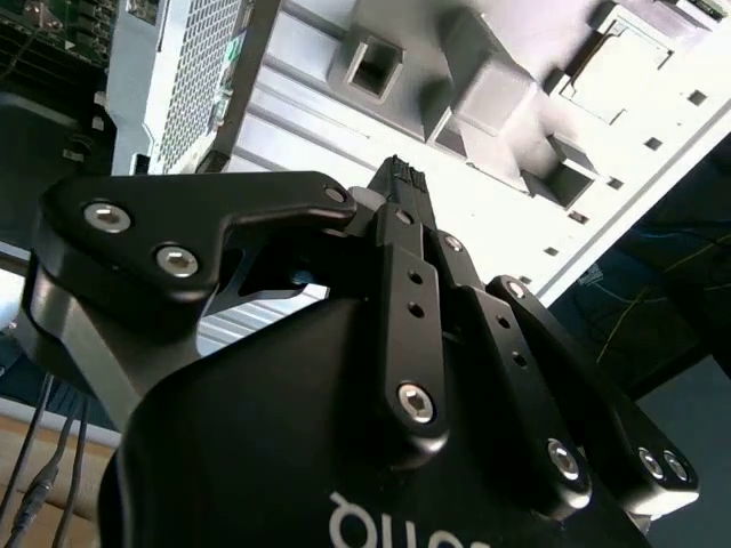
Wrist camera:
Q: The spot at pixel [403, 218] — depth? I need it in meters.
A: Its depth is about 0.130 m.
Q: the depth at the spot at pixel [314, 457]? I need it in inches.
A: Somewhere near 2.5 in.
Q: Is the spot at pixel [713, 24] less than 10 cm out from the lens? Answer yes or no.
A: No
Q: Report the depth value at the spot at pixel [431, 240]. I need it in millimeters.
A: I'd estimate 134 mm.
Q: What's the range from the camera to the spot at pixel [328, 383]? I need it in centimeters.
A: It's 7.5 cm away.
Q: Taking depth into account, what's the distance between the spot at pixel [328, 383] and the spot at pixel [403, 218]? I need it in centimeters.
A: Roughly 6.7 cm.
